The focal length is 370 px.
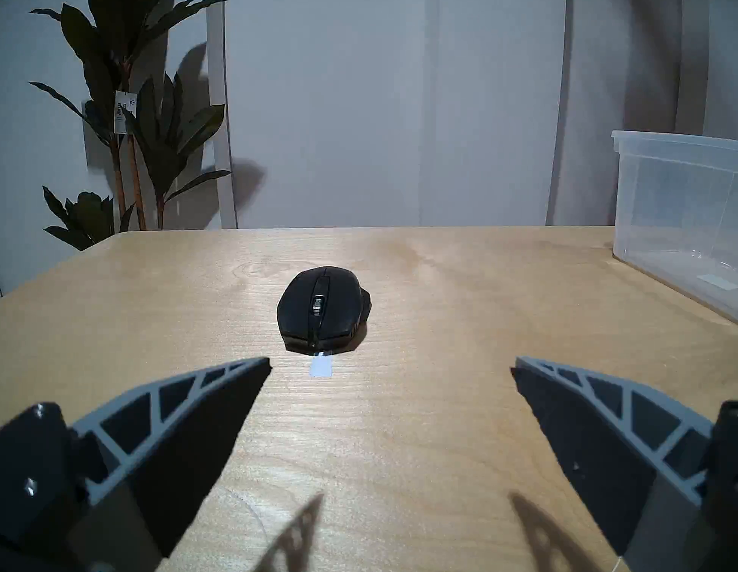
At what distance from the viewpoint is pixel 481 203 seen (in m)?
1.426

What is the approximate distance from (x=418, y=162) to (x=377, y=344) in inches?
54.33

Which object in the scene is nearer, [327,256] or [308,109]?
[327,256]

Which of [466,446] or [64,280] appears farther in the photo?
[64,280]

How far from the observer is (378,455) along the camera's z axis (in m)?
0.178

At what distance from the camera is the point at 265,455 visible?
0.179 metres

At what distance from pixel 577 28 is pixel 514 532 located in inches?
76.41

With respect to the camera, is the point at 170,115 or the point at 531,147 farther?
the point at 531,147

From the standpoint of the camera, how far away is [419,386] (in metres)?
0.225

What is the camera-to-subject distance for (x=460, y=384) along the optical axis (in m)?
0.225

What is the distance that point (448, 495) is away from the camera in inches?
6.06

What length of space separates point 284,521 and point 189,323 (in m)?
0.205

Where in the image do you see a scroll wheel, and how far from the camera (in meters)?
(319,303), 0.269 meters

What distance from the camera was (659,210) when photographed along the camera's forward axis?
0.356m

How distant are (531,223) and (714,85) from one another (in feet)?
3.767

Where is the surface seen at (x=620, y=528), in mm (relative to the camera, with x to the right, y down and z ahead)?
(48, 48, 60)

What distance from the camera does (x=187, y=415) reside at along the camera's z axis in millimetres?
85

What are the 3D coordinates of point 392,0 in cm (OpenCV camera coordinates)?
(7.7, -111.0, 127.7)
